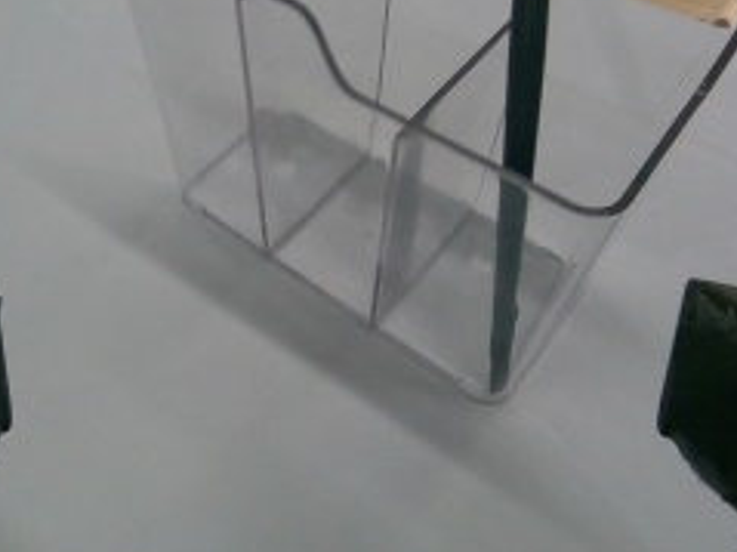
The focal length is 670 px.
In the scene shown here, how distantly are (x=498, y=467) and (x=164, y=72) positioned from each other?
0.14 m

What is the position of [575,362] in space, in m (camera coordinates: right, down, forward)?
(0.058, 0.025, 0.203)

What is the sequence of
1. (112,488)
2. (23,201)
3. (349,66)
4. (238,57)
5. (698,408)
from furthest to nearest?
(23,201) → (349,66) → (112,488) → (238,57) → (698,408)

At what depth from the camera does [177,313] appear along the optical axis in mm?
203

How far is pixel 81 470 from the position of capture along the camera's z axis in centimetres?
17.5

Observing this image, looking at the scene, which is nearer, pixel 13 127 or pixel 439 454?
pixel 439 454

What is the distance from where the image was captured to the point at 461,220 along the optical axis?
0.14 m

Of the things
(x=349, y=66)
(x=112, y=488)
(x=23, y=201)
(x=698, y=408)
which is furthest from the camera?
(x=23, y=201)

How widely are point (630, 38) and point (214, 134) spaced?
10.3 centimetres

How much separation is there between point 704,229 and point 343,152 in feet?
0.46

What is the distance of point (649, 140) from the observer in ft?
0.57

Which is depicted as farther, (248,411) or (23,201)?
(23,201)

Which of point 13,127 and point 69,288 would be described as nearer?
point 69,288

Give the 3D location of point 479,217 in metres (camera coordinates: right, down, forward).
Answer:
(0.021, -0.012, 0.137)

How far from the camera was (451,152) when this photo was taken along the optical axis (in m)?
0.13

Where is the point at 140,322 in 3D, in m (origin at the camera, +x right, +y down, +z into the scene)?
(-0.071, 0.014, 0.201)

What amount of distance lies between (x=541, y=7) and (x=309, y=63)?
0.05 m

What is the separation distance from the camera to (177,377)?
0.19 m

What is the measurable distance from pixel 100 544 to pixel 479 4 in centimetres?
17.1

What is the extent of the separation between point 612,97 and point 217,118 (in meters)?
0.10

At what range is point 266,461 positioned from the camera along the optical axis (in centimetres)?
18.1

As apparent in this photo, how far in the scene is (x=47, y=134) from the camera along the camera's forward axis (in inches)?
9.54

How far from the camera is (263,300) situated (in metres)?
0.21
